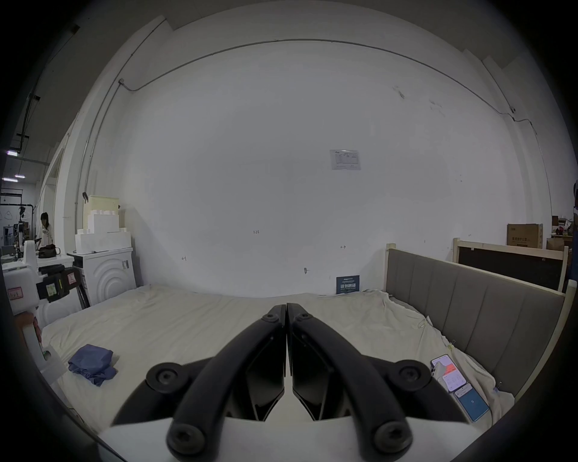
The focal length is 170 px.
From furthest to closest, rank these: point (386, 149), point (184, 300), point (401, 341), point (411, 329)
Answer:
point (386, 149)
point (184, 300)
point (411, 329)
point (401, 341)

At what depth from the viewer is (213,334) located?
0.64 meters

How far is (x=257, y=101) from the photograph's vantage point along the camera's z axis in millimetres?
1164

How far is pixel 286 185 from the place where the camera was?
1173mm

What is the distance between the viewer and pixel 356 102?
1.12m

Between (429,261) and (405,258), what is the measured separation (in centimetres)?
20.9

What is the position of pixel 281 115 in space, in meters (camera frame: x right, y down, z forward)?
(-0.063, -0.923, 1.158)

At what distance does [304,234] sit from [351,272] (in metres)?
0.44

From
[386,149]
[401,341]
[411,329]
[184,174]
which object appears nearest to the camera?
[401,341]

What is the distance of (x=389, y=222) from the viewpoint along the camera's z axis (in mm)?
1138

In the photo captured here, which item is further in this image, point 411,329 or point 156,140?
point 156,140

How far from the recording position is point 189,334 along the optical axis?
600 millimetres

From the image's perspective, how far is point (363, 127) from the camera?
112.6cm

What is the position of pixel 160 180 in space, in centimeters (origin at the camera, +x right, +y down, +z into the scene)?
(-117.8, -46.8, 122.9)

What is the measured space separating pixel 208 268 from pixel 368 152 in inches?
60.06

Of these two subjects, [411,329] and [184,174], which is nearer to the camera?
[411,329]

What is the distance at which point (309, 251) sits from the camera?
3.857 feet

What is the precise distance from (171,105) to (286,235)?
1876mm

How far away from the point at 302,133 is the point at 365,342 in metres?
1.34

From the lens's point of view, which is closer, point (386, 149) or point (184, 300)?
point (184, 300)

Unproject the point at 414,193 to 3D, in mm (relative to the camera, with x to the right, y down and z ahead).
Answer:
(1006, -308, 1117)

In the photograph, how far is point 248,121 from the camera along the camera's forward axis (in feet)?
3.85

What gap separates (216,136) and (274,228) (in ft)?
2.98
